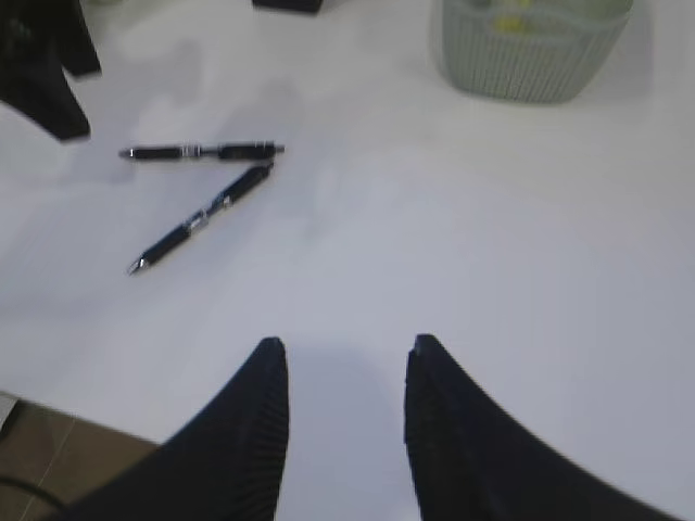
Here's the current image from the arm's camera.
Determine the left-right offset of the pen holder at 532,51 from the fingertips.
From here, 16.0 cm to the right.

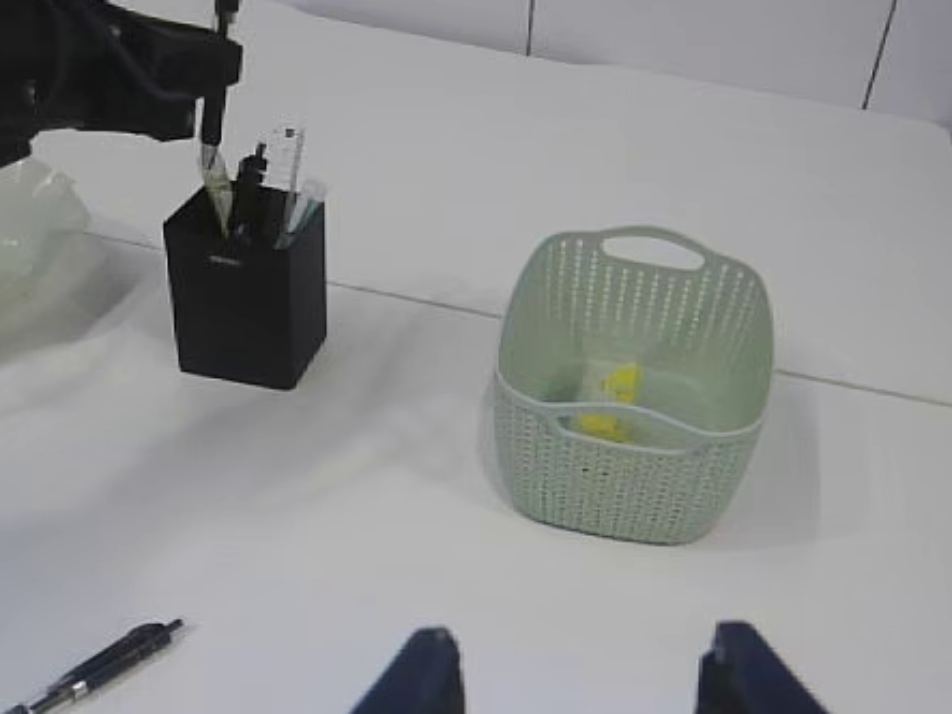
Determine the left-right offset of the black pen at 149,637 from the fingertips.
From here, 19.4 cm to the left.

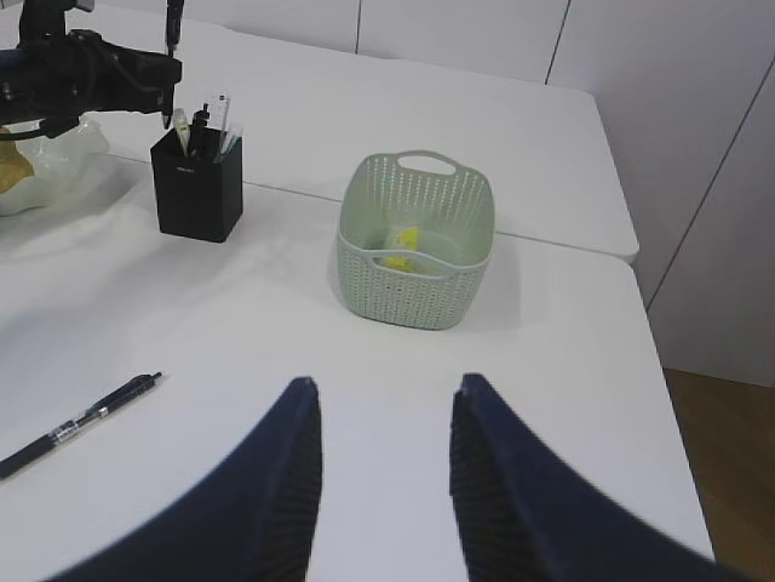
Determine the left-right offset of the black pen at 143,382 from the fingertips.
From here, 19.4 cm to the left.

